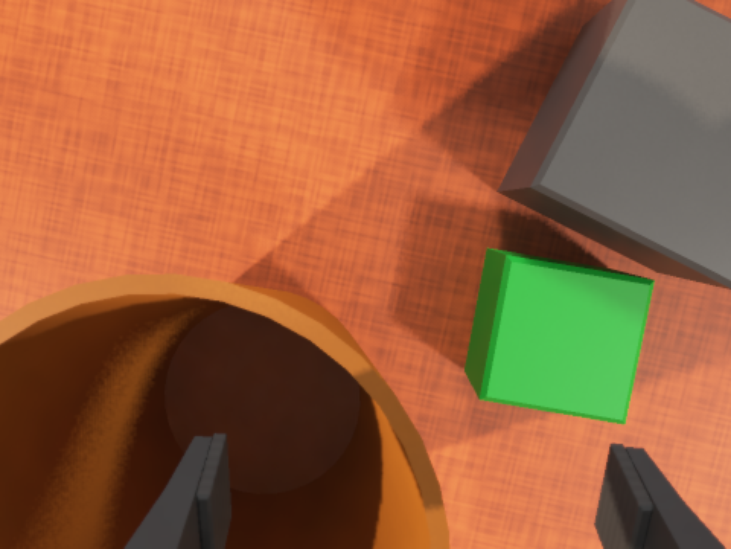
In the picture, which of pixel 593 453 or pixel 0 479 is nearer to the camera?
pixel 0 479

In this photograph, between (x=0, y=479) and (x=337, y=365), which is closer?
(x=0, y=479)

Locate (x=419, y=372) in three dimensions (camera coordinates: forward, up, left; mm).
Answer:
(221, -28, -16)

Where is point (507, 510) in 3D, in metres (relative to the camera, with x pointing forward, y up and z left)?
(0.224, -0.069, -0.042)

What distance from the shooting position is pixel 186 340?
0.713 ft

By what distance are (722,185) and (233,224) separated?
0.126 meters

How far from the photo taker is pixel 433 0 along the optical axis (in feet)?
0.696

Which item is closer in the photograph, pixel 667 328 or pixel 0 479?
pixel 0 479

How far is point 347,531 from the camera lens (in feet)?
0.584

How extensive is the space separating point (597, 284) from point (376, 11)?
96 mm

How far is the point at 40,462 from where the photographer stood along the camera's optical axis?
15.6 cm

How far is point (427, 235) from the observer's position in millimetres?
218

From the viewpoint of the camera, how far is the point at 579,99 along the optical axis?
16.5 cm

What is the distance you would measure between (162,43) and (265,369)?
0.097 meters

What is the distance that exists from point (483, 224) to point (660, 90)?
0.066 meters

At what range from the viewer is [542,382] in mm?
184

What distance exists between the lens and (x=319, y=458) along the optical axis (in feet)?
0.720
